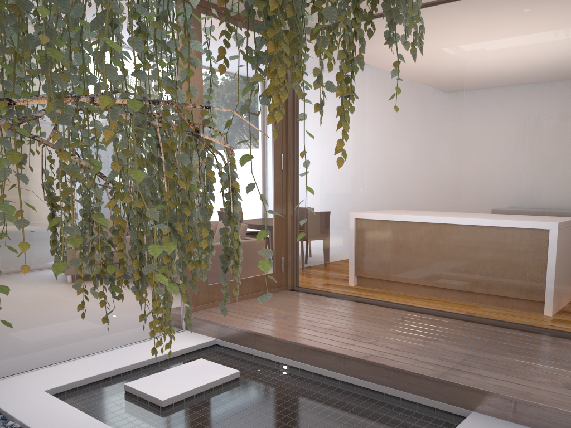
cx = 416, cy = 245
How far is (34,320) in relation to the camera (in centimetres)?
291

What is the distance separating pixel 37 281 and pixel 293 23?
2938 mm

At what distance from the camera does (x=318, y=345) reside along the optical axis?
306 centimetres

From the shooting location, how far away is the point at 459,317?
375cm

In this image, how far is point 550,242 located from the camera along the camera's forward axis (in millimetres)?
3321

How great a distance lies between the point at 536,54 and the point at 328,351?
7.97 feet

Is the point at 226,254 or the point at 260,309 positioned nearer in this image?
the point at 226,254

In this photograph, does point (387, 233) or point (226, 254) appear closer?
point (226, 254)

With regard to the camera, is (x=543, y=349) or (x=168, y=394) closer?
(x=168, y=394)

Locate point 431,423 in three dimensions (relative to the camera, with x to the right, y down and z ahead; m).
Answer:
(0.09, 0.93, 2.44)

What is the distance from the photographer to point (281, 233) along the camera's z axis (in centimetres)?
455

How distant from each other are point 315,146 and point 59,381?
263 centimetres

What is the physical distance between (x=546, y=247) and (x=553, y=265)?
0.47 feet

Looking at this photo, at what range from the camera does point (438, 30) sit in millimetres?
3631

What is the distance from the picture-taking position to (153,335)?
4.60 feet

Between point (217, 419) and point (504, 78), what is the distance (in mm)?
2837

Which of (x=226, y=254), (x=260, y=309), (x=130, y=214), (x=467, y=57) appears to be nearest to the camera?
(x=226, y=254)

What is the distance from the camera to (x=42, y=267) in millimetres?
2925

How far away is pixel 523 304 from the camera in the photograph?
11.4ft

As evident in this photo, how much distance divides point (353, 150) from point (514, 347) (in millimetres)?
2237

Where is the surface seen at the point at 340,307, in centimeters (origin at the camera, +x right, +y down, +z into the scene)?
(-65, 53, 403)

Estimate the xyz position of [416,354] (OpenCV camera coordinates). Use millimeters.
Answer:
(9, 677, 2925)

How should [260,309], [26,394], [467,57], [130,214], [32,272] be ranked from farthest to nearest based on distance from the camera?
[260,309], [467,57], [32,272], [26,394], [130,214]
